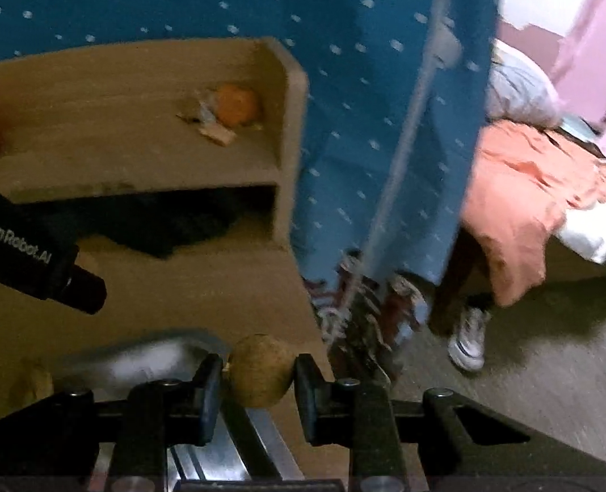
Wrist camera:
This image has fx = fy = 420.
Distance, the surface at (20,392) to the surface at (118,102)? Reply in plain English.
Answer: A straight line from the surface at (20,392) to the surface at (118,102) would be 25.3 centimetres long.
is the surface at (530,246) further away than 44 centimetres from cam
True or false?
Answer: true
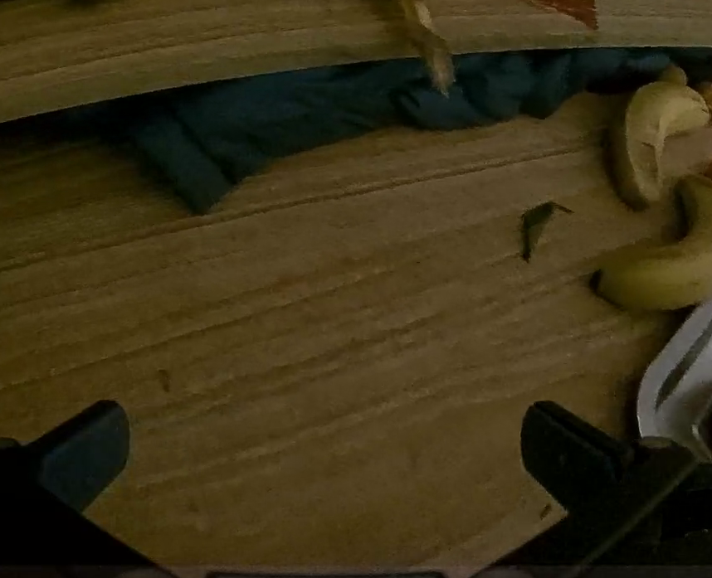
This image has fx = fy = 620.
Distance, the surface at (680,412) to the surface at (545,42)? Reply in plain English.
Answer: A straight line from the surface at (680,412) to the surface at (545,42) would be 19.5 centimetres long.
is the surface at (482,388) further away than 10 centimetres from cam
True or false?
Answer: true
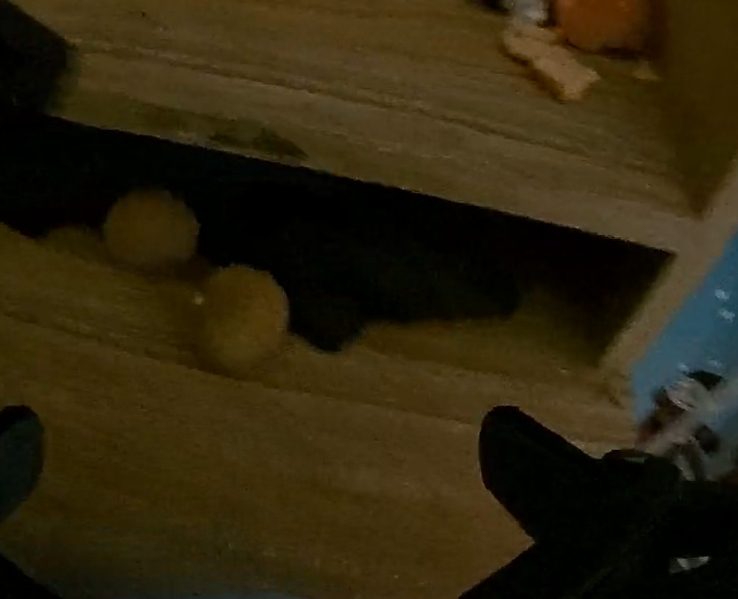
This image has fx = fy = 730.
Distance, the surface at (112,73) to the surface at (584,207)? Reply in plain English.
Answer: A straight line from the surface at (112,73) to the surface at (584,207) would be 12.6 centimetres long.
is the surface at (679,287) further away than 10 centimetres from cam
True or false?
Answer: true
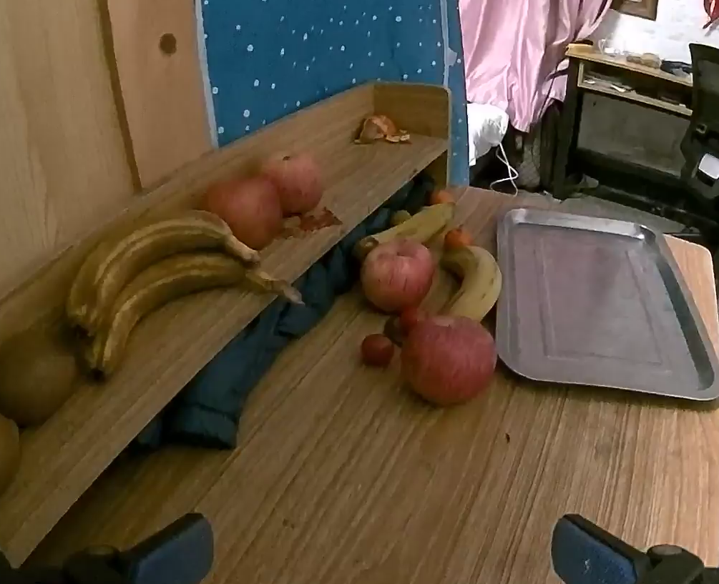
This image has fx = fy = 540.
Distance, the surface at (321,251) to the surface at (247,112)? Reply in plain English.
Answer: A straight line from the surface at (321,251) to the surface at (247,112) would be 16.7 centimetres long.
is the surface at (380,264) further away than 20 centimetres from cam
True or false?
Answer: true
